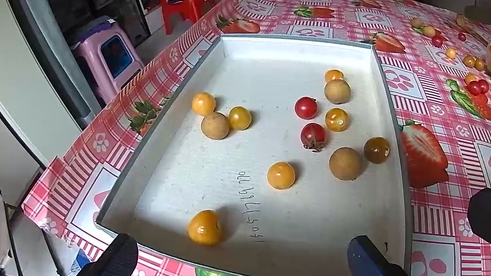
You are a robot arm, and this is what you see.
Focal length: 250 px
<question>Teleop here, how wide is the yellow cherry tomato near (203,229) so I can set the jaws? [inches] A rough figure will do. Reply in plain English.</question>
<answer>The yellow cherry tomato near (203,229) is roughly 1in across.</answer>
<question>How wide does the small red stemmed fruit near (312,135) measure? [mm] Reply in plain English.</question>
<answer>The span of the small red stemmed fruit near (312,135) from edge to edge is 22mm.</answer>
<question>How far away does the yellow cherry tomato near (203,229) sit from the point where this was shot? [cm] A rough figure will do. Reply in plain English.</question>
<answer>Along the camera's viewing axis, the yellow cherry tomato near (203,229) is 16cm out.</answer>
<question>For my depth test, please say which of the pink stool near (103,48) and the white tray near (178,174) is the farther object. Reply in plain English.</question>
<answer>Between the pink stool near (103,48) and the white tray near (178,174), the greater distance from the camera belongs to the pink stool.</answer>
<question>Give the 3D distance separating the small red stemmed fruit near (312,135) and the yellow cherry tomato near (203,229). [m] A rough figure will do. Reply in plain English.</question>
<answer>The estimated distance from the yellow cherry tomato near (203,229) to the small red stemmed fruit near (312,135) is 0.11m.</answer>
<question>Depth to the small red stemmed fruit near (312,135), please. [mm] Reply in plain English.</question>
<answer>Along the camera's viewing axis, the small red stemmed fruit near (312,135) is 200mm out.</answer>
